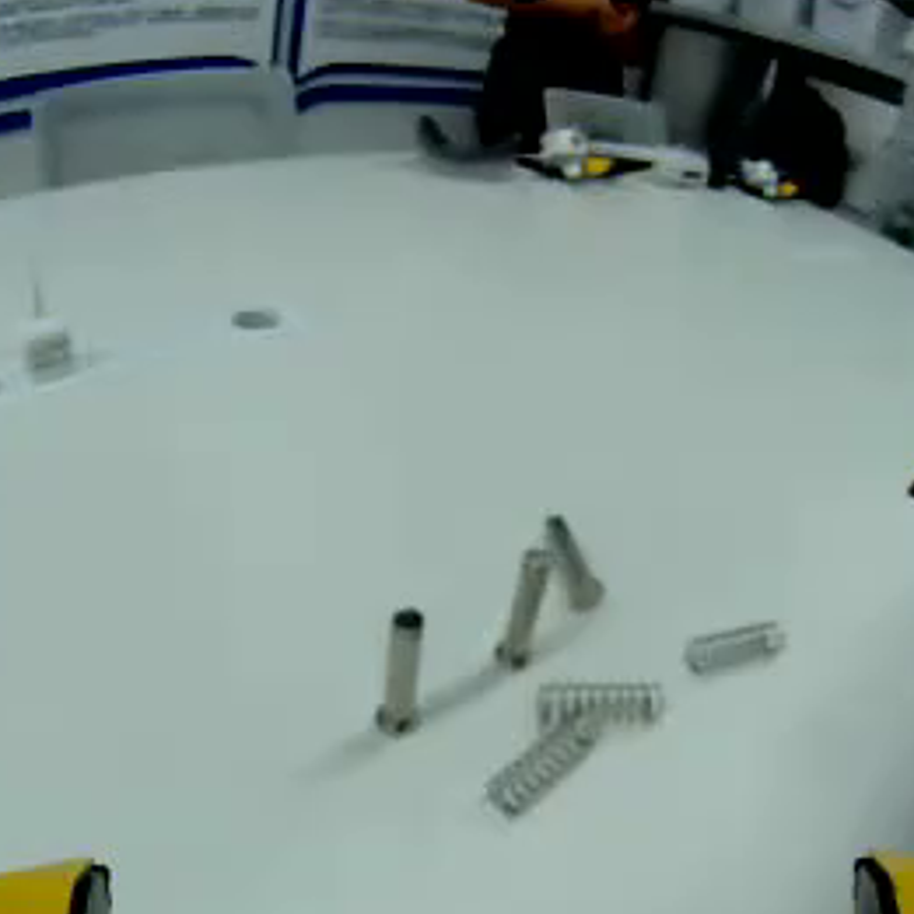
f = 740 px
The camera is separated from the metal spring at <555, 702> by 29.5 cm.
